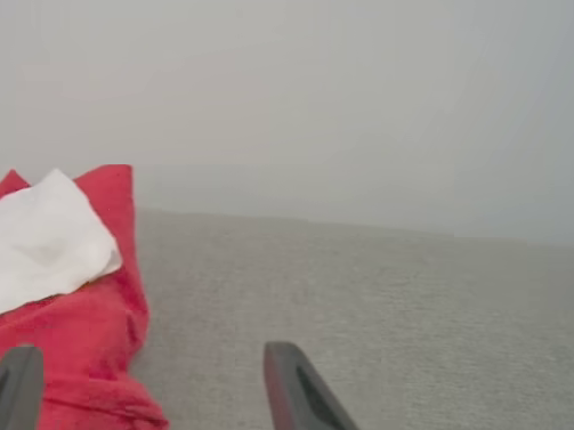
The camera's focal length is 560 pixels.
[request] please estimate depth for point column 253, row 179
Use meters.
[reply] 0.666 m
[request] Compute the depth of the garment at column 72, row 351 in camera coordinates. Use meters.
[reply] 0.215 m
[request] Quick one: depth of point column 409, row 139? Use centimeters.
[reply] 65.6 cm
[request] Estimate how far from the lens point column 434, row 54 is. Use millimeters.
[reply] 623 mm
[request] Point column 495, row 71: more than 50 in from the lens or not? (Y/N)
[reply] N
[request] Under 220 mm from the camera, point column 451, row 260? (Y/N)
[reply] N
